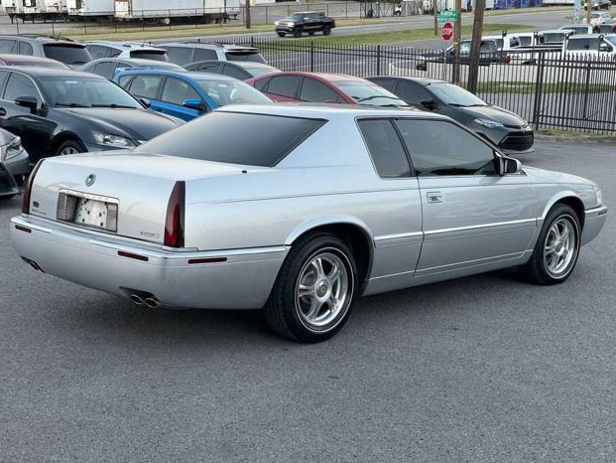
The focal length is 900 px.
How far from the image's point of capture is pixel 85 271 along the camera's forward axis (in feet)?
17.4

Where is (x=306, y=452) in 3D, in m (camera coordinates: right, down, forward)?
(-0.01, 1.01, 4.14)

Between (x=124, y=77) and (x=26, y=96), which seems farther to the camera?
(x=124, y=77)

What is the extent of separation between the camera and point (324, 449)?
164 inches

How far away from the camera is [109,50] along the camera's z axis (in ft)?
73.8

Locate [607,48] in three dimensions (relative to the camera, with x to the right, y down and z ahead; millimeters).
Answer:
(12076, -7378, 36361)

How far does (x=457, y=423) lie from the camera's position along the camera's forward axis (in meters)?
4.55

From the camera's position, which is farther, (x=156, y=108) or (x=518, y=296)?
(x=156, y=108)

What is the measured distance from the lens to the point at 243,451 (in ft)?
13.5

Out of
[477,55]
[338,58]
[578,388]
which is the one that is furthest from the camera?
[338,58]

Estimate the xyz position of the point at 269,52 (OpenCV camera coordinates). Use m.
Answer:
(-1.78, -8.22, 41.35)

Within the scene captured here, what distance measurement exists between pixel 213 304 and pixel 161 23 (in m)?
57.2

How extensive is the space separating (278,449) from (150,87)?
1161cm

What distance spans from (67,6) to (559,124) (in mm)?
41487

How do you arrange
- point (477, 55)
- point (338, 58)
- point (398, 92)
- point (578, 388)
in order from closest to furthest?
point (578, 388) < point (398, 92) < point (477, 55) < point (338, 58)

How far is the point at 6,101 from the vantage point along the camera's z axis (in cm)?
1210

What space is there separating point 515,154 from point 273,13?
63534mm

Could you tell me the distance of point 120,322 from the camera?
5.95 m

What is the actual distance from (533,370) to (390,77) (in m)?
13.1

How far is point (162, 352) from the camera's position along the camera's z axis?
5.40 metres

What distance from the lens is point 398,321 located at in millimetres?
6331

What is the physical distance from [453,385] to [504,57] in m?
26.6

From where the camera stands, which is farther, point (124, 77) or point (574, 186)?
point (124, 77)
